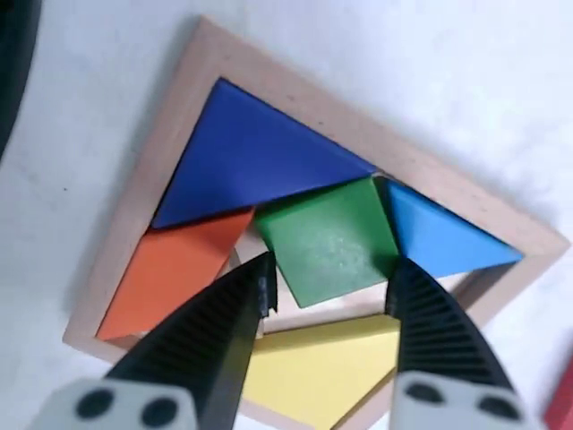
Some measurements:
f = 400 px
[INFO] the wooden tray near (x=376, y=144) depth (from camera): 11.1 centimeters.
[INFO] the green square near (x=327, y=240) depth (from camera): 12.6 centimeters.
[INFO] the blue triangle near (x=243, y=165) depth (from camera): 11.5 centimeters.
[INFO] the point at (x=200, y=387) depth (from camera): 8.1 centimeters.
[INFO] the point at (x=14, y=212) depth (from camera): 13.1 centimeters.
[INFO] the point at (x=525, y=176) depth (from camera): 11.8 centimeters.
